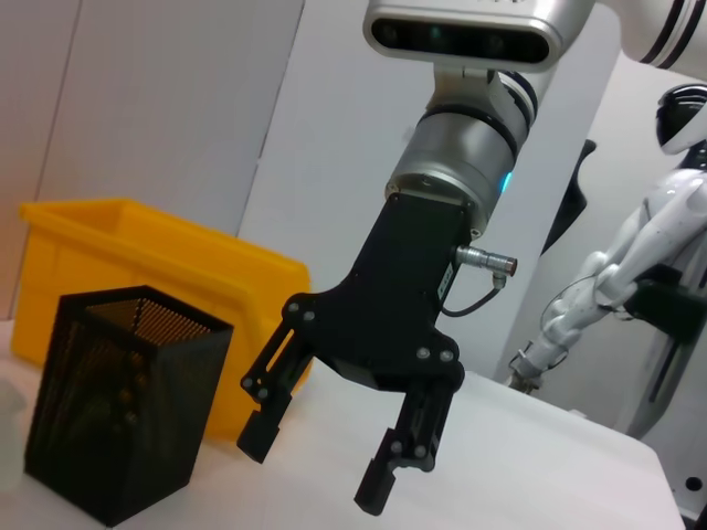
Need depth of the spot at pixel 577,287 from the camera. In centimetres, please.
Its depth is about 210.5cm.
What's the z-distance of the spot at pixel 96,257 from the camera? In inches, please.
Depth: 19.2in.
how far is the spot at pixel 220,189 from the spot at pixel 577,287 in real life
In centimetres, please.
~152.9cm
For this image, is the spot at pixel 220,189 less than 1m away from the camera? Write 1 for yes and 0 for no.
1
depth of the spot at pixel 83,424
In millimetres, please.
Maybe 373mm.
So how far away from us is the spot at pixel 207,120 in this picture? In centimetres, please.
Roughly 77.1cm from the viewpoint.
